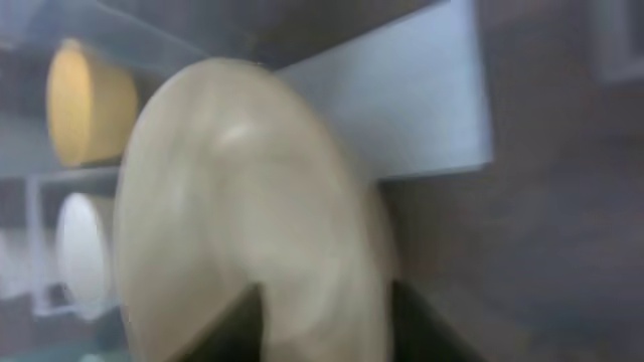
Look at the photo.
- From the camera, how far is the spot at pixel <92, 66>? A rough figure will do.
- 29 cm
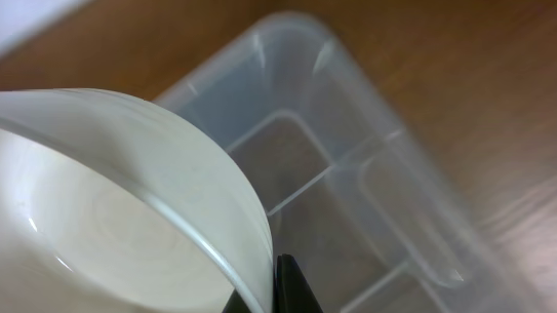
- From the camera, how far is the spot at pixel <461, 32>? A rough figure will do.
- 31 cm
